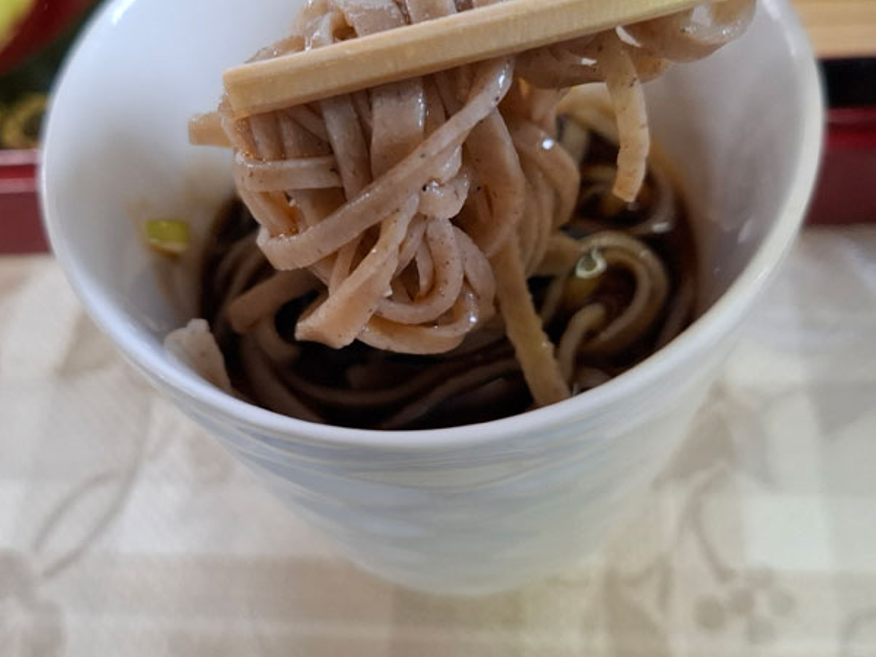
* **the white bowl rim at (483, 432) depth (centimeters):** 11
